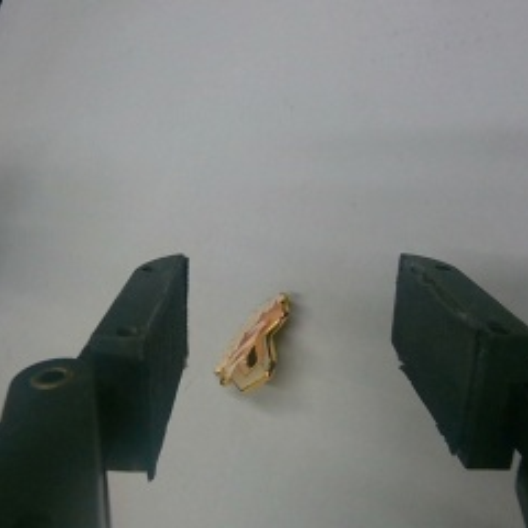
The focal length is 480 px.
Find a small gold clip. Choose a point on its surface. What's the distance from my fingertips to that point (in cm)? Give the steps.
Where the fingertips would meet: at (287, 291), depth ~ 11.2 cm
Small gold clip: at (256, 339), depth ~ 16.0 cm
Ahead = object depth - fingertip depth = 16.0 - 11.2 = 4.8 cm
Right of the fingertips ~ -0.7 cm
Down from the fingertips ~ 1.9 cm
Straight-line distance = sqrt(ahead**2 + right**2 + down**2) = sqrt(4.8**2 + (-0.7)**2 + 1.9**2) = 5.2 cm
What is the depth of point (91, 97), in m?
0.298
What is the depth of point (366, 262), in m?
0.155
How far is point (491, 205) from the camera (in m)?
0.138
